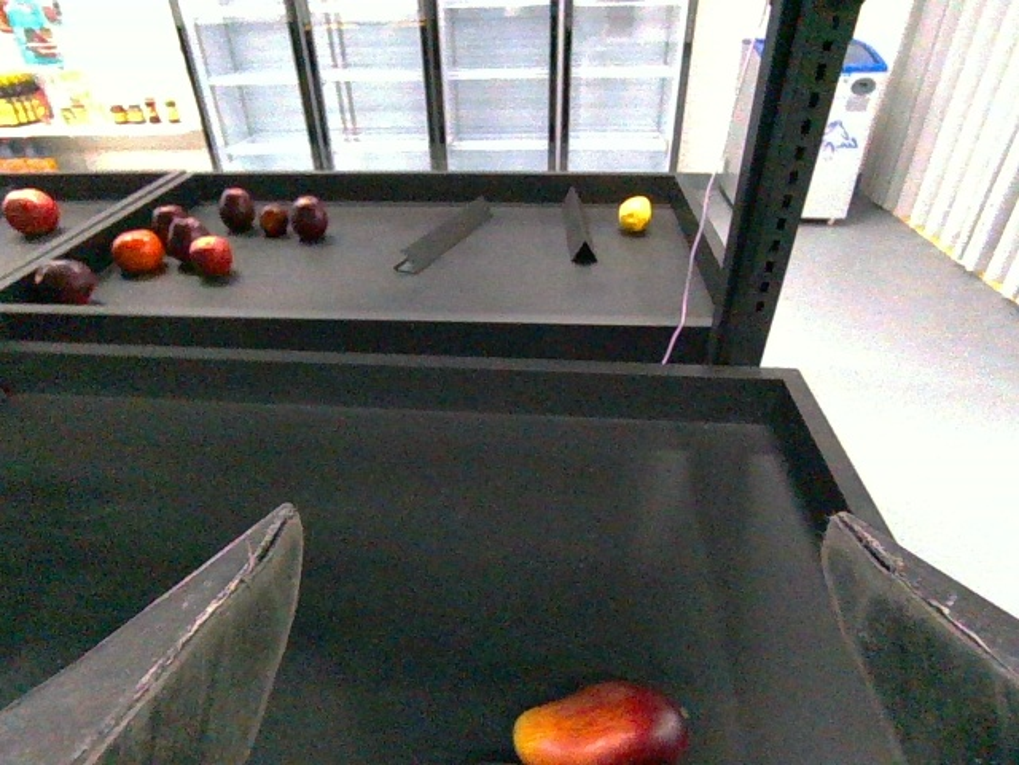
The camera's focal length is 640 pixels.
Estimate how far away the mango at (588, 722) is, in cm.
45.6
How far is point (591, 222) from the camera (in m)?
1.385
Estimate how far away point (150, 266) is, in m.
1.195
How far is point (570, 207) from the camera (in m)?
1.385
